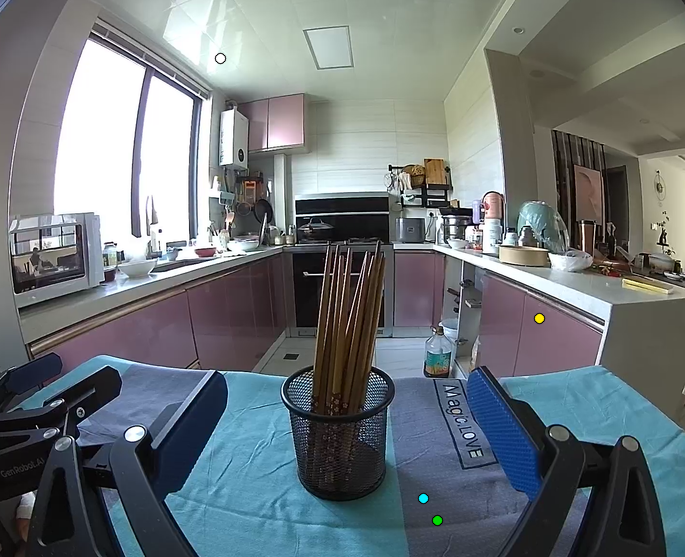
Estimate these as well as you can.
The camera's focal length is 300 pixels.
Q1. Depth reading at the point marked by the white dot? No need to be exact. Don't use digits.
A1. one hundred sixty centimetres

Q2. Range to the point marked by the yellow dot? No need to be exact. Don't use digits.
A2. seventy-five centimetres

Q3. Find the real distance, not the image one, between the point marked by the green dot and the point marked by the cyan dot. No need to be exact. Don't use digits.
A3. three centimetres

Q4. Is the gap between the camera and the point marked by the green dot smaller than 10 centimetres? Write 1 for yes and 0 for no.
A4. 0

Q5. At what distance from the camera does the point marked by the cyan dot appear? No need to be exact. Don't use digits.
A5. nineteen centimetres

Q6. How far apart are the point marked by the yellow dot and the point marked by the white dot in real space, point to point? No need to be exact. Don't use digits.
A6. two hundred forty-six centimetres

